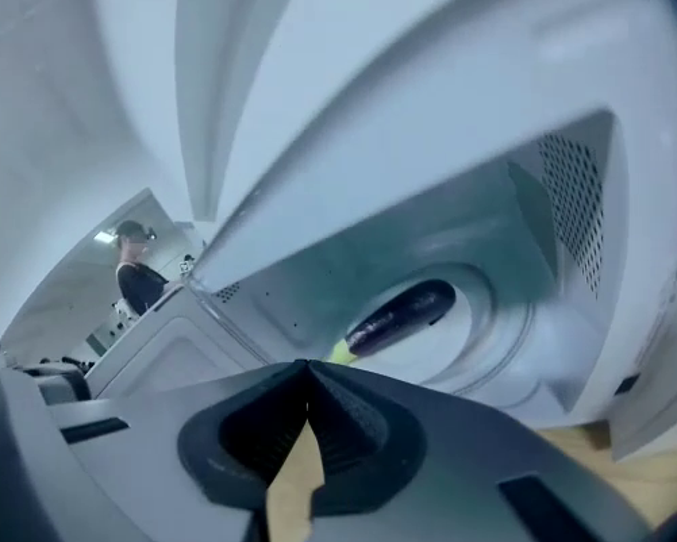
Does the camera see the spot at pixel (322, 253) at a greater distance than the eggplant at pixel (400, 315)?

Yes.

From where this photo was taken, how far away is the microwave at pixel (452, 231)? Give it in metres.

That's 0.31 m.

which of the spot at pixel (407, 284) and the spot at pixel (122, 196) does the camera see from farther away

The spot at pixel (122, 196) is farther.

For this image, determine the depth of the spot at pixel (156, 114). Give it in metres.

0.54 m, roughly.

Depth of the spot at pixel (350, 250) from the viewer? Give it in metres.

Its depth is about 0.41 m.

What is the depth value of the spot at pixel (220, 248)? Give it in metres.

About 0.11 m from the camera.

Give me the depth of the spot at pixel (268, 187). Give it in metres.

About 0.07 m from the camera.

